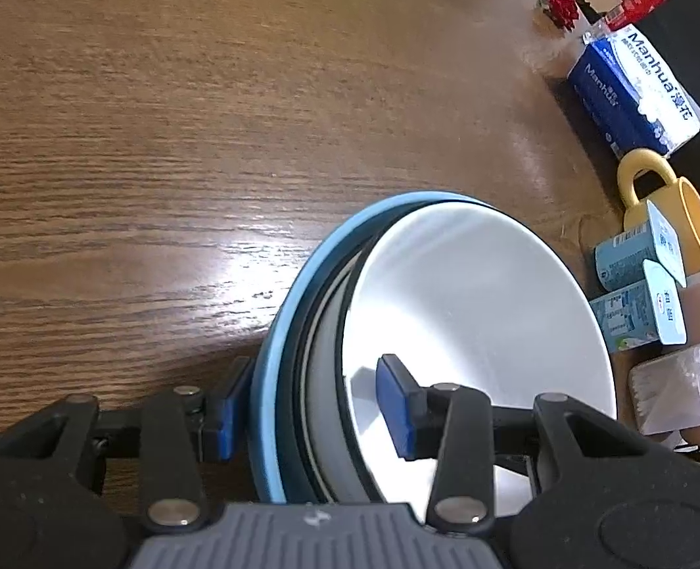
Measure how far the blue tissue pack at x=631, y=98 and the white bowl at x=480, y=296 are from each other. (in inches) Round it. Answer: Approx. 15 inches.
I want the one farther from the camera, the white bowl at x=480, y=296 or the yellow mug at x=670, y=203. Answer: The yellow mug.
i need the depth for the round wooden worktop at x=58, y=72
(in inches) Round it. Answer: Approx. 8 inches.
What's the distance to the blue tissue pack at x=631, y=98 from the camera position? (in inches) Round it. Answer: Approx. 16 inches.
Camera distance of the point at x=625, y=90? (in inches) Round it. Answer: Approx. 16 inches.
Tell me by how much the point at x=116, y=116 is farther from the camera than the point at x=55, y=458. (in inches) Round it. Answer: Approx. 5 inches.
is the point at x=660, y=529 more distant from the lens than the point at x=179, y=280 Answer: No.
